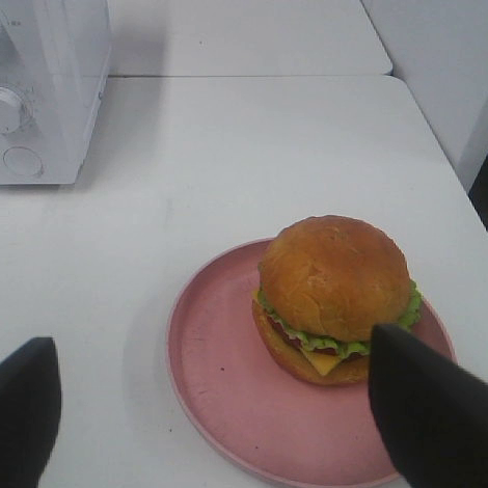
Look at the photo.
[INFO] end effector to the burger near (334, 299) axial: 7.8 in
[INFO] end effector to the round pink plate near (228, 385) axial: 8.8 in
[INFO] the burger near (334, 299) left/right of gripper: Right
